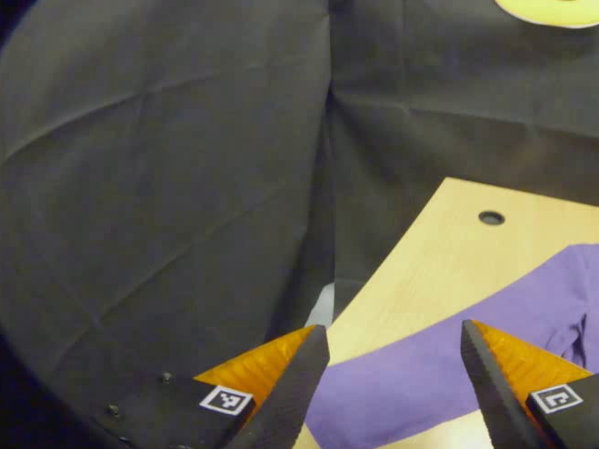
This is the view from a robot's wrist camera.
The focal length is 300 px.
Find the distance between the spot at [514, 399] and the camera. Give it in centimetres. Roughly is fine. 6 cm
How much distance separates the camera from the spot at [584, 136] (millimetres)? 373 mm
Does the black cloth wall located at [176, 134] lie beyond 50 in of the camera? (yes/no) No
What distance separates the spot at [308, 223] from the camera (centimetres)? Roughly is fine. 100 cm
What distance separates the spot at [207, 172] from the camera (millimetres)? 685 mm
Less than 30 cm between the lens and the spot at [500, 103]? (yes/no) No
